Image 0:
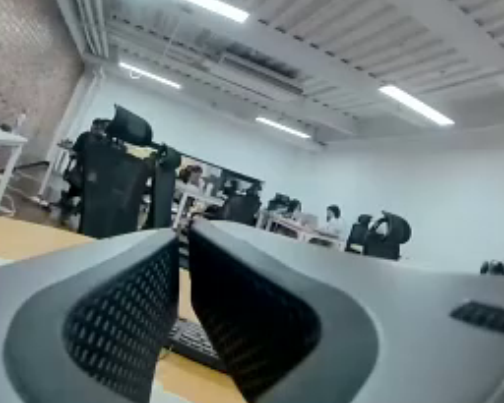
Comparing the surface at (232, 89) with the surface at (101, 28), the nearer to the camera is the surface at (101, 28).
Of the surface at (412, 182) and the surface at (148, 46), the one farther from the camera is the surface at (412, 182).
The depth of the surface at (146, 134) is 1.5 metres.
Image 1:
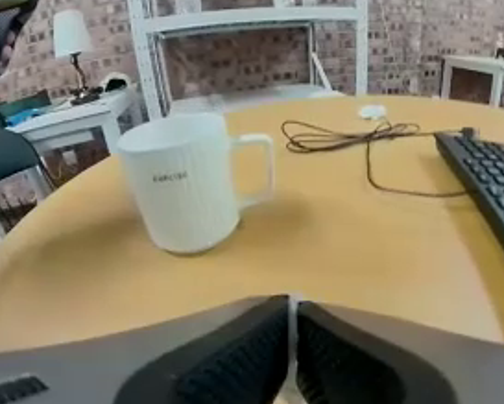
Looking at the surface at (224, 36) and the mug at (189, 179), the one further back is the surface at (224, 36).
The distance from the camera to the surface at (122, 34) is 1.4 metres.
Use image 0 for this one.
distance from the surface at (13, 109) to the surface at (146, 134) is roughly 2.3 metres
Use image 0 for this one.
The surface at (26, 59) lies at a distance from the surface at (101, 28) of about 1.2 metres.
